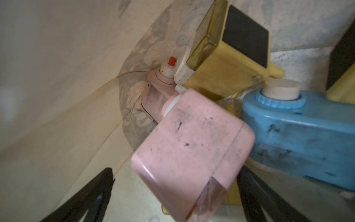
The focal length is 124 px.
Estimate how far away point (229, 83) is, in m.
0.11
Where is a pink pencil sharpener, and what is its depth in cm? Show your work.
Pixel: (192, 146)
Edges: (151, 133), (231, 185)
Span in pixels = √((231 - 151)² + (185 - 133)²) = 95 px
Physical span ≈ 6.0 cm
Distance = focal length × physical span / span in pixels = 124 × 6.0 / 95 = 7.8 cm
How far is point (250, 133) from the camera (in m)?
0.09
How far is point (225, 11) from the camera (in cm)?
9.1
